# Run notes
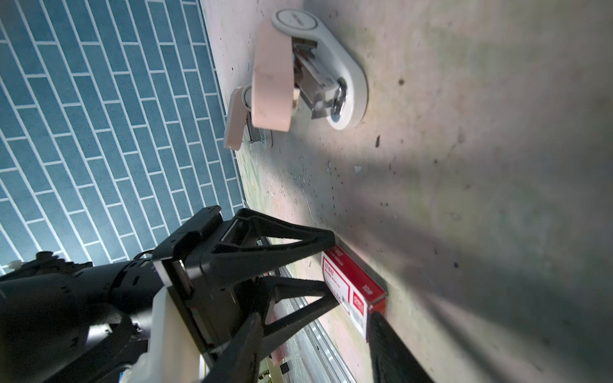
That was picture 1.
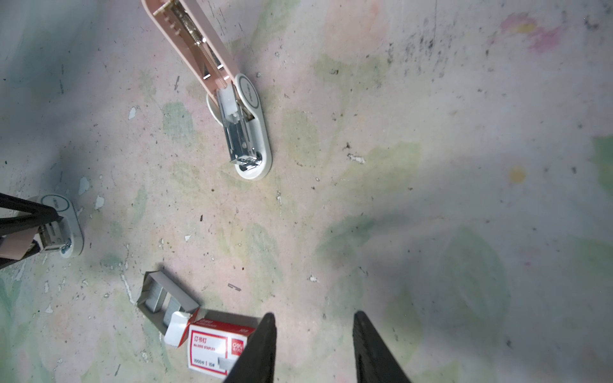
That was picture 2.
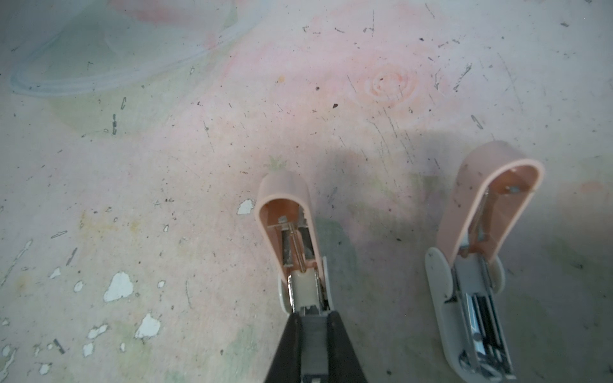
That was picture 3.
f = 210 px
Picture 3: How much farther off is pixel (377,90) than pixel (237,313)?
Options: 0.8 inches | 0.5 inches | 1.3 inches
1.3 inches
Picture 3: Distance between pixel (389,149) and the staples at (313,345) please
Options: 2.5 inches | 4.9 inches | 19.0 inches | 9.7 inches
4.9 inches
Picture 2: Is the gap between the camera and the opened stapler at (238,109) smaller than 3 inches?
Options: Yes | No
No
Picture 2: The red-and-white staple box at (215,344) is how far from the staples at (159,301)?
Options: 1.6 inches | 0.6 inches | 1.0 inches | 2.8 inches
2.8 inches
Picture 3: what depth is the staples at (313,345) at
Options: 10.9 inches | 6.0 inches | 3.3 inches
3.3 inches
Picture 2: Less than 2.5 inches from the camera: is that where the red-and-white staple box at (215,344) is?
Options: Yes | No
No
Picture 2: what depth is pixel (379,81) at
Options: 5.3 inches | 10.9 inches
5.3 inches
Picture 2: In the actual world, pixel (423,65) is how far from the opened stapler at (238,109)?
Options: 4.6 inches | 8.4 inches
4.6 inches
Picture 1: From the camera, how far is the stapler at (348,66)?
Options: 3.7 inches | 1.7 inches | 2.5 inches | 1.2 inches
3.7 inches
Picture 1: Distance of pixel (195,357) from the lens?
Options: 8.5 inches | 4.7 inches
4.7 inches
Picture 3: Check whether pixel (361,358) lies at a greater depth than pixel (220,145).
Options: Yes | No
No
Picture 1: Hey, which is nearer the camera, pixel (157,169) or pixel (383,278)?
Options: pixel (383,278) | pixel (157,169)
pixel (383,278)
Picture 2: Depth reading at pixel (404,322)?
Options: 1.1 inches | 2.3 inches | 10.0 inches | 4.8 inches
4.8 inches
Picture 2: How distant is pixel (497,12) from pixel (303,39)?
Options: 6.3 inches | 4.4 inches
4.4 inches
